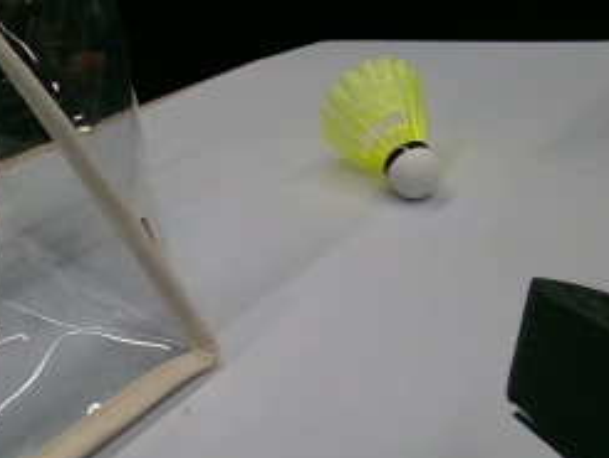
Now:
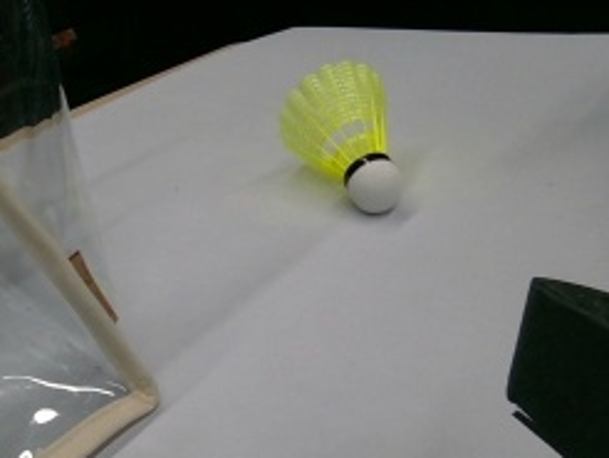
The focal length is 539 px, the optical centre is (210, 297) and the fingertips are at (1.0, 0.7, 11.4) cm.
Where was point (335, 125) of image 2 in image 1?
[375, 116]
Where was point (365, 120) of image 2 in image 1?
[404, 111]
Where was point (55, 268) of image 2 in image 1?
[129, 228]
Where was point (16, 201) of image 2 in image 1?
[104, 174]
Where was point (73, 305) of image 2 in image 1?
[142, 265]
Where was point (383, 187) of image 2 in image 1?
[423, 173]
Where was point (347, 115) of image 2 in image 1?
[387, 107]
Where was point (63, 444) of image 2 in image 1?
[131, 392]
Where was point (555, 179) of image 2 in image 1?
[587, 169]
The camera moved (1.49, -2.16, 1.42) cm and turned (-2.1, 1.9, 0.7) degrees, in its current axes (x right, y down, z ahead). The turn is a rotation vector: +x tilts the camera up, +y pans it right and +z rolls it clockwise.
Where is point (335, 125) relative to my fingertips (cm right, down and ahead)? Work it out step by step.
In image 1: (375, 116)
Lens distortion: small
Without the rotation = (375, 116) rotated by (2.1, -1.9, -0.7) degrees = (355, 94)
Parallax in y = 94 - 125 = -31 px
Pixels from centre = 94 - 297 = -203 px
Depth = (focal length · move down - pixels from centre · move ahead) / parallax = (539 · (-2.16) - (-203) · 1.42) / (-31) = (-1164.24 - (-288.26)) / (-31) = -875.98 / (-31) = 28.3 cm
Right of the camera = (x - centre x) · depth / focal length = (335 - 210) · 28.3 / 539 = 6.6 cm
Down from the camera = (y - centre y) · depth / focal length = (125 - 297) · 28.3 / 539 = -9.0 cm
From the fingertips = (right, down, depth) - fingertips = (6.6, -9.0, 28.3) - (1.0, 0.7, 11.4) = (5.6, -9.7, 16.9) cm
Is that point where the fingertips would close? no
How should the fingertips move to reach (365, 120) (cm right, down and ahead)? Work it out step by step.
In image 1: (404, 111)
Lens distortion: small
Without the rotation = (404, 111) rotated by (2.1, -1.9, -0.7) degrees = (384, 89)
Parallax in y = 89 - 120 = -31 px
Pixels from centre = 89 - 297 = -208 px
Depth = (focal length · move down - pixels from centre · move ahead) / parallax = (539 · (-2.16) - (-208) · 1.42) / (-31) = (-1164.24 - (-295.36)) / (-31) = -868.88 / (-31) = 28.0 cm
Right of the camera = (x - centre x) · depth / focal length = (365 - 210) · 28.0 / 539 = 8.1 cm
Down from the camera = (y - centre y) · depth / focal length = (120 - 297) · 28.0 / 539 = -9.2 cm
From the fingertips = (right, down, depth) - fingertips = (8.1, -9.2, 28.0) - (1.0, 0.7, 11.4) = (7.1, -9.9, 16.6) cm
Is that point where the fingertips would close? no
